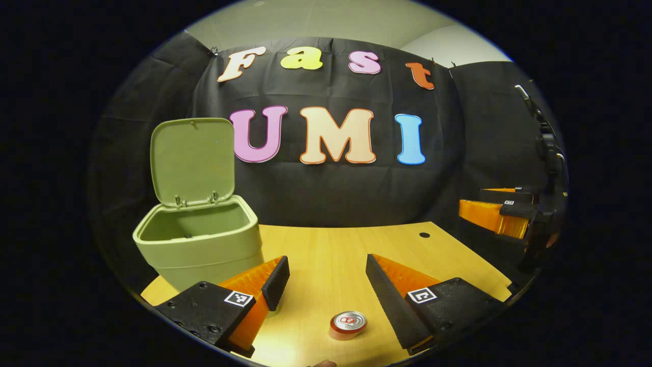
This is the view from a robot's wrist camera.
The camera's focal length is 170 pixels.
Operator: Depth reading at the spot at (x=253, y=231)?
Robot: Looks like 194 millimeters.
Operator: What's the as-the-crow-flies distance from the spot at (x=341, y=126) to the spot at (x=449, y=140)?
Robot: Straight line: 605 millimeters.
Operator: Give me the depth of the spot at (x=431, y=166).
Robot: It's roughly 683 millimeters from the lens.
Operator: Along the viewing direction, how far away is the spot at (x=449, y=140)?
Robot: Somewhere near 660 millimeters.
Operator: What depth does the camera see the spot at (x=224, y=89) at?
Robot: Around 655 millimeters.
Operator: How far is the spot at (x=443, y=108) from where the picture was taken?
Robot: Estimated at 657 millimeters.
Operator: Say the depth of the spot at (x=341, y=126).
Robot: I'd say 717 millimeters.
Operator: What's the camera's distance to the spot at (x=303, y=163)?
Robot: 732 millimeters from the camera.
